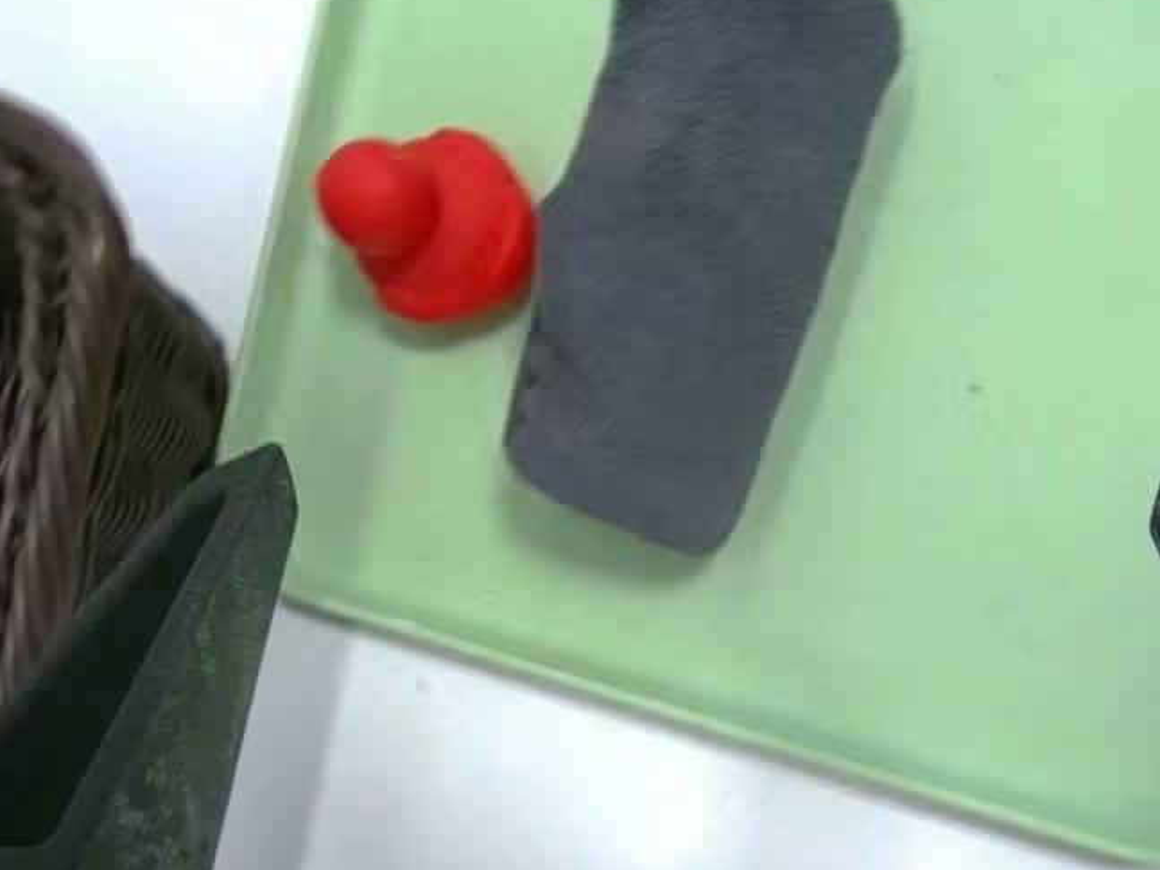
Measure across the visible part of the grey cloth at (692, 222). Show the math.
Actual size ~ 5.7 cm
Opposite edges: (563, 179), (828, 268)
Size in pixels = sqrt((828 - 563)**2 + (268 - 179)**2) = 280 px
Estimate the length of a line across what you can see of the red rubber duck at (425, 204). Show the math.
Actual size ~ 4.5 cm
Opposite edges: (380, 138), (494, 305)
Size in pixels = sqrt((494 - 380)**2 + (305 - 138)**2) = 202 px
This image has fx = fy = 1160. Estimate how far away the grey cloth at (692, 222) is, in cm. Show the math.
Distance from the camera = focal length * actual size / size in pixels = 1160 * 5.7 / 280 = 23.6 cm
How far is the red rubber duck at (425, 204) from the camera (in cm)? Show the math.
Distance from the camera = focal length * actual size / size in pixels = 1160 * 4.5 / 202 = 25.8 cm
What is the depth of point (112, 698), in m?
0.09
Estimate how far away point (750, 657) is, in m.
0.27
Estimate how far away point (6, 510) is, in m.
0.21
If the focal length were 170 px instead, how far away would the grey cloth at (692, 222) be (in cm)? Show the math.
Distance from the camera = focal length * actual size / size in pixels = 170 * 5.7 / 280 = 3.5 cm
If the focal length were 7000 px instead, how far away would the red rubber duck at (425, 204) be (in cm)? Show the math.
Distance from the camera = focal length * actual size / size in pixels = 7000 * 4.5 / 202 = 155.9 cm
